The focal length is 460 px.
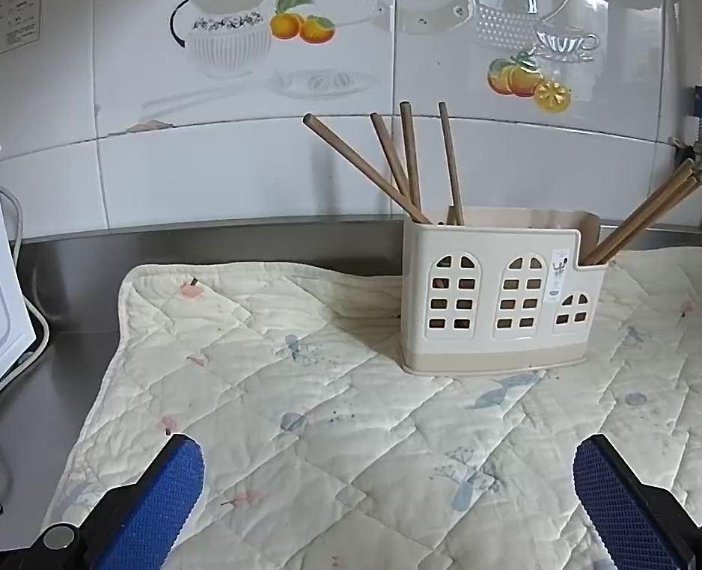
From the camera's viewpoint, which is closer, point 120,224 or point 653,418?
point 653,418

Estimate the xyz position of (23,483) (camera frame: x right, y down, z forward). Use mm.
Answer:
(-279, 159, 288)

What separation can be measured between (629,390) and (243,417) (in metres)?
0.353

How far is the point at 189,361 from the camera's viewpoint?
0.439 meters

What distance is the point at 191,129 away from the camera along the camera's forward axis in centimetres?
45.3

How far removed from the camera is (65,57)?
1.327 feet

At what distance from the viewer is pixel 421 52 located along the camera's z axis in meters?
0.429

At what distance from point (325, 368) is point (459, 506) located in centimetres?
19.2

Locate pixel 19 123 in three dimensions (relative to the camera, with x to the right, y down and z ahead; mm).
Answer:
(-406, -199, 430)

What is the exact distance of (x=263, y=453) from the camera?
32.5cm

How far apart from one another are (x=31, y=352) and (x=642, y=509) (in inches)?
23.13

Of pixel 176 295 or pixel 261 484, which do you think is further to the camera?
pixel 176 295

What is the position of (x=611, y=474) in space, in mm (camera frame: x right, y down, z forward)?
(57, 41, 84)

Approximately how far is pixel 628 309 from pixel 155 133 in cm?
59.4

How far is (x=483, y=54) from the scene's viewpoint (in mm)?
429

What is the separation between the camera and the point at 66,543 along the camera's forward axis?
0.063 m

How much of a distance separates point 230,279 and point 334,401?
0.601ft

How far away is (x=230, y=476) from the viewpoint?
0.993 feet

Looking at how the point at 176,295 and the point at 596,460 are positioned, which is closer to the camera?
the point at 596,460

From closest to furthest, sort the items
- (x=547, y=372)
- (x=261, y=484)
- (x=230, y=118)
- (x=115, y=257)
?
(x=261, y=484), (x=547, y=372), (x=230, y=118), (x=115, y=257)

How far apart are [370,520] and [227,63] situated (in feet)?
1.420

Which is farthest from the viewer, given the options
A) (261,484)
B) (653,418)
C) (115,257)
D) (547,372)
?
(115,257)

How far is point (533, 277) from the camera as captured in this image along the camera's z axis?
37.9 centimetres
